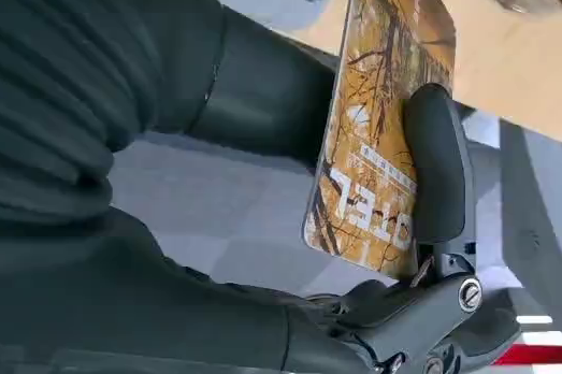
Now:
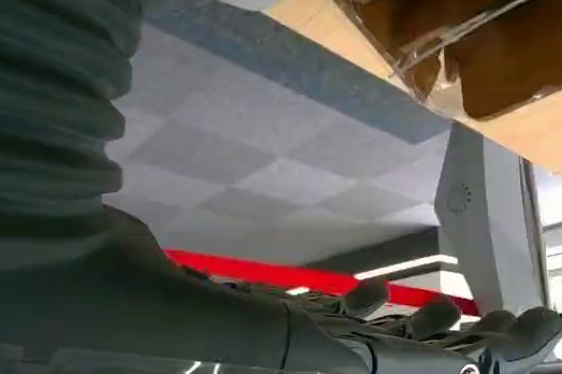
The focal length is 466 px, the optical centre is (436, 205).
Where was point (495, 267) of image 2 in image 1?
out of view
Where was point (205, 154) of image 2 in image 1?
[270, 263]
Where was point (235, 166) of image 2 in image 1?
[299, 269]
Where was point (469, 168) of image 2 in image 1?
[528, 210]
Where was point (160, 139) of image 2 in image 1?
[227, 258]
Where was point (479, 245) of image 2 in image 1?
[561, 285]
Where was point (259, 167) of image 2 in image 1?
[321, 265]
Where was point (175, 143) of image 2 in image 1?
[241, 259]
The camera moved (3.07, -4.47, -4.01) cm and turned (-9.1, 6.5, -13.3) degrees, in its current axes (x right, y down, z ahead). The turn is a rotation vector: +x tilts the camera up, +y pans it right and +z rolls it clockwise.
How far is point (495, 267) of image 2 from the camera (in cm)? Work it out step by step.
Match in image 1: out of view, so can't triangulate
Depth by eye ≈ 125.9 cm
